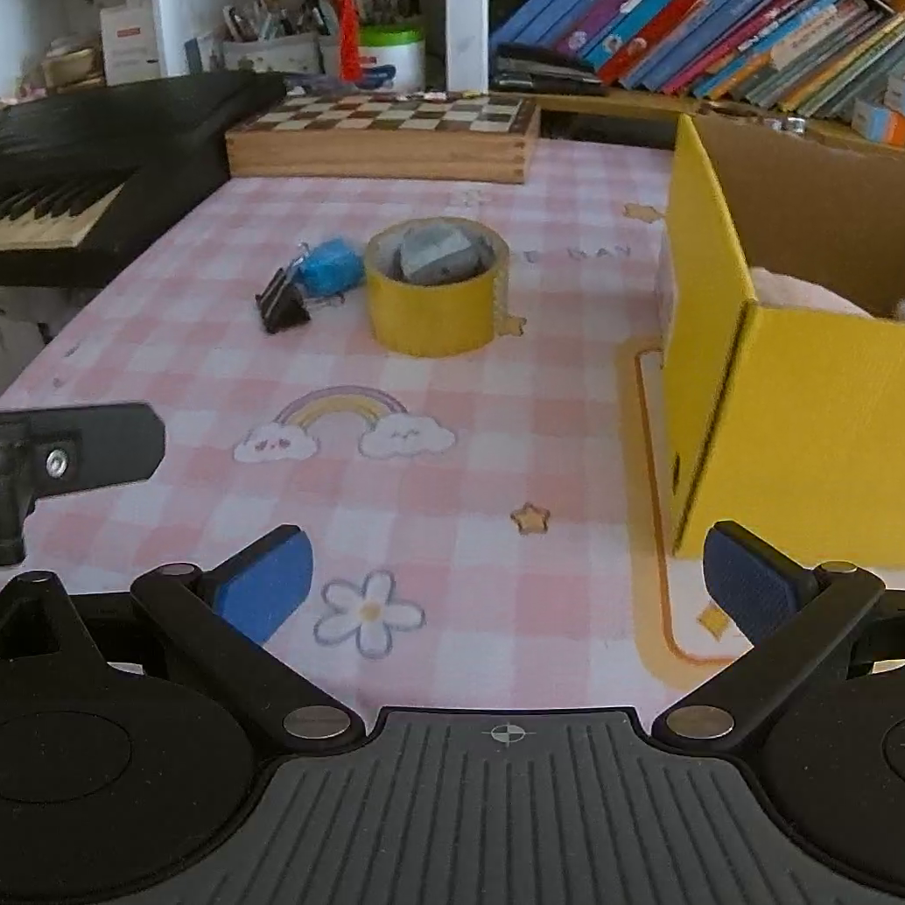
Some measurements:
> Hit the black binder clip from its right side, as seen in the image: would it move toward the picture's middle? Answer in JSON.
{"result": "no"}
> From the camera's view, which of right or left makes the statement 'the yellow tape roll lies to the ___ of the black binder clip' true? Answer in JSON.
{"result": "right"}
